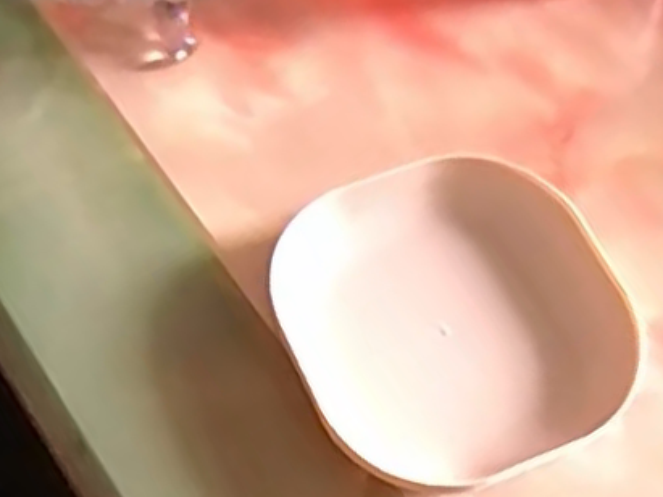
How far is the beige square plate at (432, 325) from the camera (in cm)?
39.6
